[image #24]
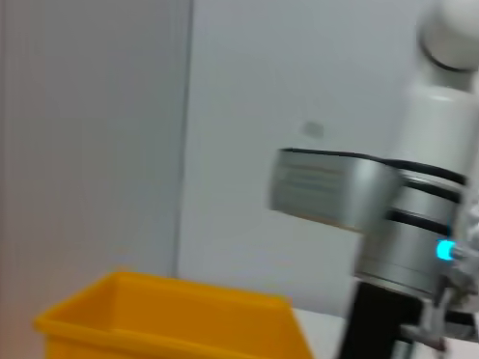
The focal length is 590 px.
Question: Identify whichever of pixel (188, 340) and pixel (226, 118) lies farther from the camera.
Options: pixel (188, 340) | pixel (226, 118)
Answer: pixel (226, 118)

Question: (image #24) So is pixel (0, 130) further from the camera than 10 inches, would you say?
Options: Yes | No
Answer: Yes

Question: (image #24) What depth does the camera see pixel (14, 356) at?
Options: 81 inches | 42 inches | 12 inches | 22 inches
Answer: 22 inches

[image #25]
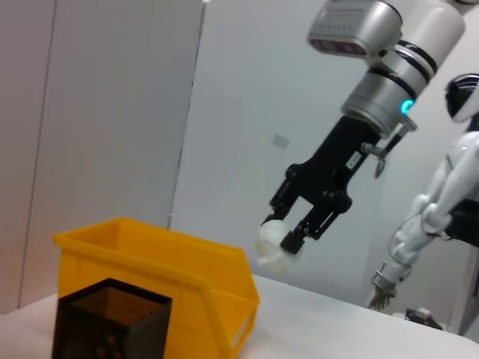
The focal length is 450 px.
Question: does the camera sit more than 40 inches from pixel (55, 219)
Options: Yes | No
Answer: No

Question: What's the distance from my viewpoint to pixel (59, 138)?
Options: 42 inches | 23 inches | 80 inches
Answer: 23 inches

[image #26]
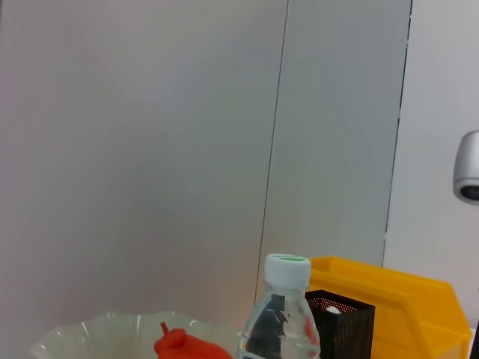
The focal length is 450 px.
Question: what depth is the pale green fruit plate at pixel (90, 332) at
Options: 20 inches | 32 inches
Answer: 20 inches

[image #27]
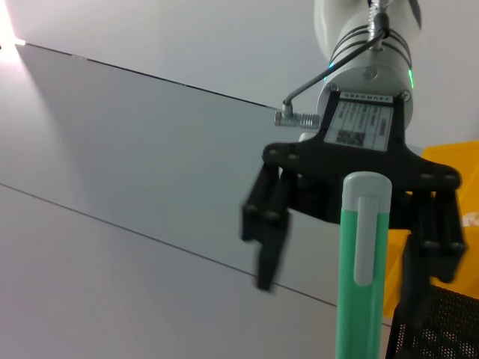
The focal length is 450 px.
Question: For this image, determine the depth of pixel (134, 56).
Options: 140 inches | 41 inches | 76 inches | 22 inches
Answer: 41 inches

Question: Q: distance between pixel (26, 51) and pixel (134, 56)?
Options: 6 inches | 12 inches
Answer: 12 inches

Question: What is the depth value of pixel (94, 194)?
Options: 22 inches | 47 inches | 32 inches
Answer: 32 inches

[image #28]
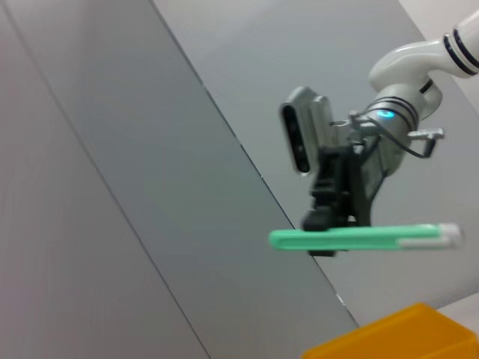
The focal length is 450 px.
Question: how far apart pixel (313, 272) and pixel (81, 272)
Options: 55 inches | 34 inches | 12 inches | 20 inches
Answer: 20 inches

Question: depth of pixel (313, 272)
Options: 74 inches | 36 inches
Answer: 36 inches

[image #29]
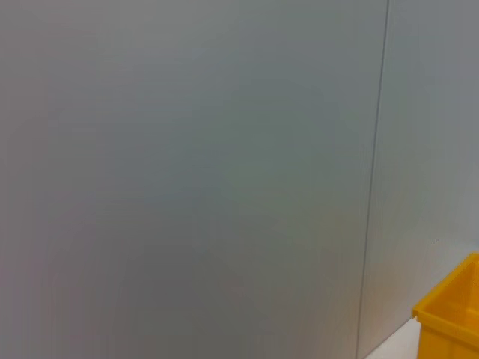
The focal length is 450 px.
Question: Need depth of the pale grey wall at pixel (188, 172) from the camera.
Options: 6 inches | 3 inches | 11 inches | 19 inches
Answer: 11 inches

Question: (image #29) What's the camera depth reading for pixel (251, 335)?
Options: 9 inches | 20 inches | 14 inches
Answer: 14 inches

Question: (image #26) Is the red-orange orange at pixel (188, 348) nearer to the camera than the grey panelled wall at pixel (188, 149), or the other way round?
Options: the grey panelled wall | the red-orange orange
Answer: the red-orange orange

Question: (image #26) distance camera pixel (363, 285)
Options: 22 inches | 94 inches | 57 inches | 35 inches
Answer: 22 inches

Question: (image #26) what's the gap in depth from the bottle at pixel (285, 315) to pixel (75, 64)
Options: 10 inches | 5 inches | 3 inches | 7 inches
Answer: 7 inches

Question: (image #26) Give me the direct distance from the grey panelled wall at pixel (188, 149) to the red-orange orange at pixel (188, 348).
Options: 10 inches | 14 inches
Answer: 10 inches

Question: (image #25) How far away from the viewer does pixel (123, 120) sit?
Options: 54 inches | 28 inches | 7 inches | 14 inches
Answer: 28 inches

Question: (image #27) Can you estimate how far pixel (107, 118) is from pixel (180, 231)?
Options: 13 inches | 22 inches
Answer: 13 inches

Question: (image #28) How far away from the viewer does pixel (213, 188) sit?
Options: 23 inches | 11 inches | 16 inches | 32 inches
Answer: 32 inches

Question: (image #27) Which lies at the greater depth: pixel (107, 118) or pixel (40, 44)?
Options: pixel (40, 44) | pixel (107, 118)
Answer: pixel (40, 44)

